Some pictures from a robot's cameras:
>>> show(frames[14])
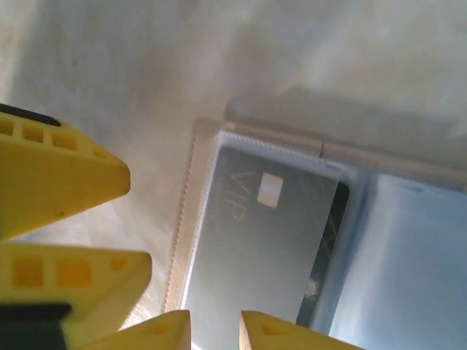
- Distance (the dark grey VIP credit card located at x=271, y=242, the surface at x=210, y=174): 43 mm
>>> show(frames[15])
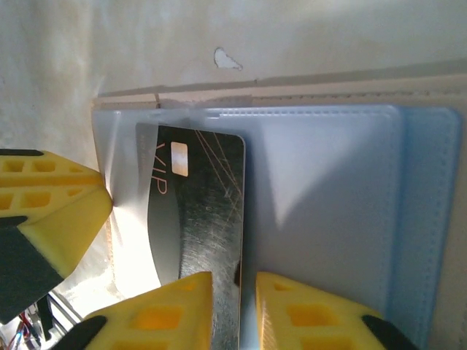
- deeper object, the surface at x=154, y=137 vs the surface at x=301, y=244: the surface at x=154, y=137
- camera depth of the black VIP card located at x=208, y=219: 103 mm
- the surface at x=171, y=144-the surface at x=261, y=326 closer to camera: the surface at x=261, y=326
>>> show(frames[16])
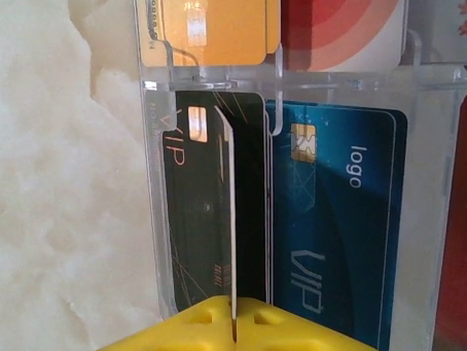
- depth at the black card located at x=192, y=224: 139 mm
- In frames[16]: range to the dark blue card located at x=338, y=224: 115 mm
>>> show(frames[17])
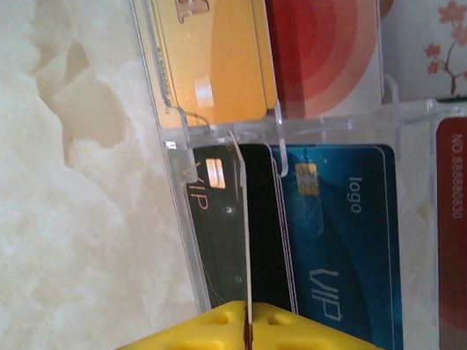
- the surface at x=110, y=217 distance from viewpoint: 146 mm
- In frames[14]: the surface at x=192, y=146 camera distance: 171 mm
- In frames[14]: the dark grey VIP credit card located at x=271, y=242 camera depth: 137 mm
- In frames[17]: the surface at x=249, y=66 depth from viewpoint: 104 mm
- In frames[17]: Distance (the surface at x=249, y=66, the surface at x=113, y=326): 125 mm
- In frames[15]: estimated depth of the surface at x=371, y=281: 72 mm
